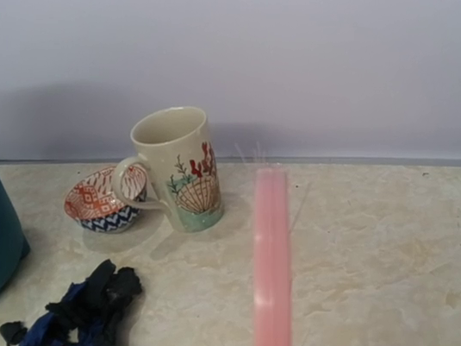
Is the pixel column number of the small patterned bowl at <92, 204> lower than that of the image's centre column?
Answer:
Yes.
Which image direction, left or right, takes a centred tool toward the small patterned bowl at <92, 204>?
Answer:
Left.
